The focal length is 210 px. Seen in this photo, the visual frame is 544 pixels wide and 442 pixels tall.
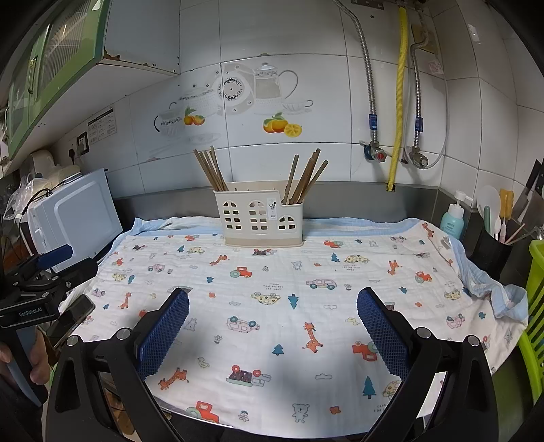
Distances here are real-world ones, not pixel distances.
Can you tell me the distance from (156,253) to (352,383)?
1.723ft

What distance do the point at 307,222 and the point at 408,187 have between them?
1.062ft

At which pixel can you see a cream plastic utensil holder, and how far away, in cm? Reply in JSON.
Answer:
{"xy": [260, 218], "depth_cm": 45.9}

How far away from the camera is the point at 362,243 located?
47.5 cm

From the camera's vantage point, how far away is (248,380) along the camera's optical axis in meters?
0.222

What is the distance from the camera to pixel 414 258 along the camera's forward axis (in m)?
0.396

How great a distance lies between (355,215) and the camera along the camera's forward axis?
0.565 m

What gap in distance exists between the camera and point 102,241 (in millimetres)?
521

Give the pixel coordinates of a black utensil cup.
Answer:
[493, 252]

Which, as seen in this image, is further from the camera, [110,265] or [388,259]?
[110,265]

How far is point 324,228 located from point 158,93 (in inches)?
24.80

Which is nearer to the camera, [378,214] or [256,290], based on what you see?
[256,290]

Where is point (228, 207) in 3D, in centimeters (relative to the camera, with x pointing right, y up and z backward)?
(-9.5, 5.2, -46.0)

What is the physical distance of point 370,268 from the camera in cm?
39.5

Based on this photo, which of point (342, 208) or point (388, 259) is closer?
point (388, 259)

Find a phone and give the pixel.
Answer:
[71,320]

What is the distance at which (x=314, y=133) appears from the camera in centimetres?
49.4

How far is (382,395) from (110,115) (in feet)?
3.198

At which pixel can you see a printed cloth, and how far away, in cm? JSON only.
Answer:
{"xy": [289, 299], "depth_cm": 34.7}

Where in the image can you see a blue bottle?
(452, 219)

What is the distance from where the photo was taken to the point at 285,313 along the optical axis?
322 millimetres

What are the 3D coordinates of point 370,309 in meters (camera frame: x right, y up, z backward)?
(0.050, -0.040, -0.092)

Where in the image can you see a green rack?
(536, 313)
